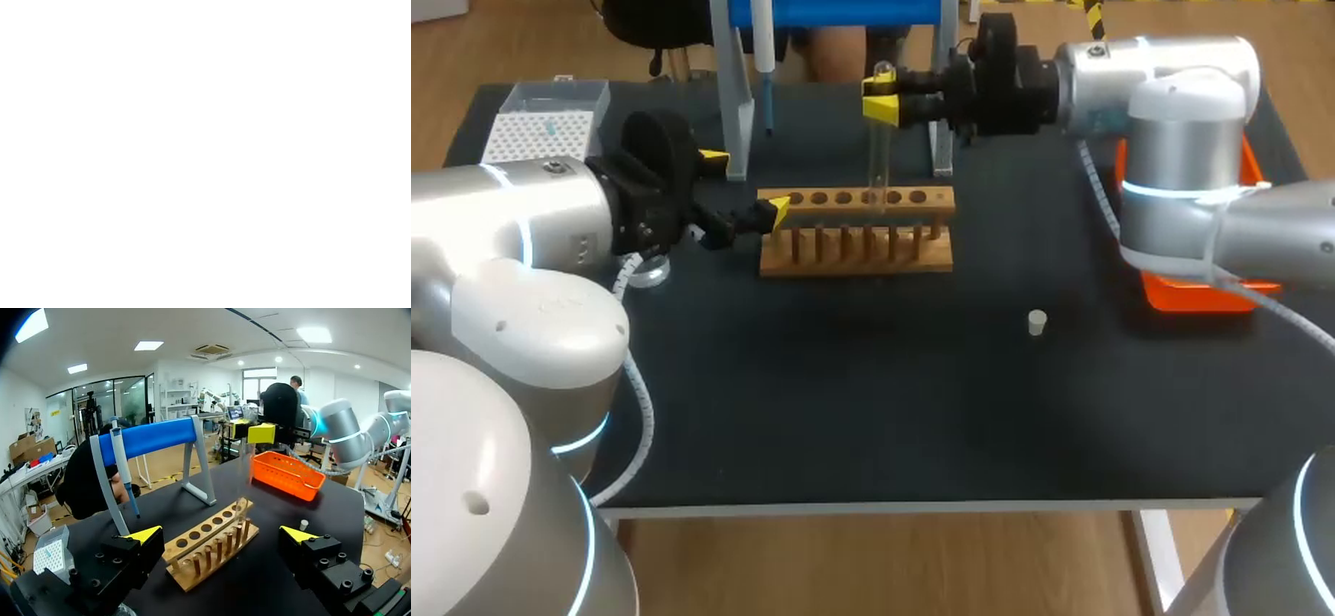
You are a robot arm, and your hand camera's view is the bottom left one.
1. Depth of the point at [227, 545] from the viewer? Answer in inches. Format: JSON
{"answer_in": 11.8}
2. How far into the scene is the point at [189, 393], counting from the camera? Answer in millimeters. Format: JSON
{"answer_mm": 4842}
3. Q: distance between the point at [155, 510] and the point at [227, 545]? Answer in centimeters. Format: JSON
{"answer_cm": 27.0}
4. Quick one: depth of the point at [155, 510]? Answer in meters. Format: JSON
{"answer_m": 0.473}
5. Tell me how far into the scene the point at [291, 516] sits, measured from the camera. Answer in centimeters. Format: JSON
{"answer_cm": 40.8}
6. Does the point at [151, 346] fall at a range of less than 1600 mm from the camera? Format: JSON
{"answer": false}
